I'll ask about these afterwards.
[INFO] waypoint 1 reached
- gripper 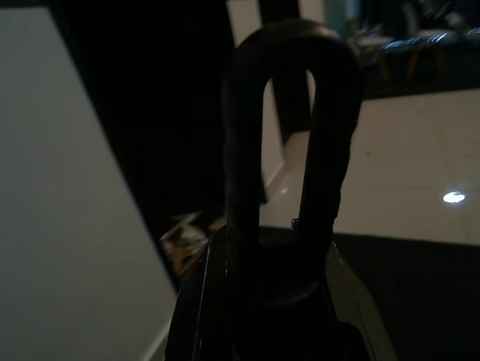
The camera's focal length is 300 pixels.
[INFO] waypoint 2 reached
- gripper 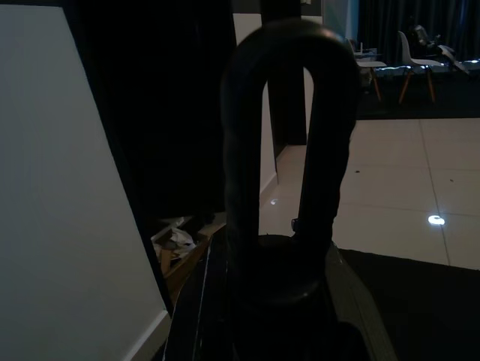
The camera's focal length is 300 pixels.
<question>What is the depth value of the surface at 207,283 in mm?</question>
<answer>About 71 mm</answer>
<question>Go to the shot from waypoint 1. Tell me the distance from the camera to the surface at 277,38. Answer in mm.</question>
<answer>About 59 mm</answer>
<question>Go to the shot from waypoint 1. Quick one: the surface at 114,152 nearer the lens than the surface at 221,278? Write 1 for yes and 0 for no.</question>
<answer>0</answer>
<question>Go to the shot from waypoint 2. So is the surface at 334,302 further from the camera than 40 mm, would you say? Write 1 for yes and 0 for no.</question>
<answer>1</answer>
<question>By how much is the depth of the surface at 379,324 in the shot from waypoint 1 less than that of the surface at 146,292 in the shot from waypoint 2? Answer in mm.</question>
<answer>877 mm</answer>
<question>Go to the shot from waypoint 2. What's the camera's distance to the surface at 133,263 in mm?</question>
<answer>About 885 mm</answer>
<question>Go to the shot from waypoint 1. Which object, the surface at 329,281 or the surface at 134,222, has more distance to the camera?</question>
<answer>The surface at 134,222</answer>
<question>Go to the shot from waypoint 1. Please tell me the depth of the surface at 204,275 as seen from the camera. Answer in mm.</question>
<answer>About 73 mm</answer>
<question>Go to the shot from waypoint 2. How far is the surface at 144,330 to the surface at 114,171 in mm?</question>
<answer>About 513 mm</answer>
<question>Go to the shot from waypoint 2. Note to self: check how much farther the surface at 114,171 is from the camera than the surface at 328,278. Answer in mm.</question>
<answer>About 733 mm</answer>
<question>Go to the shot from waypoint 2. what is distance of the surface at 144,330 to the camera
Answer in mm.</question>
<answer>About 941 mm</answer>
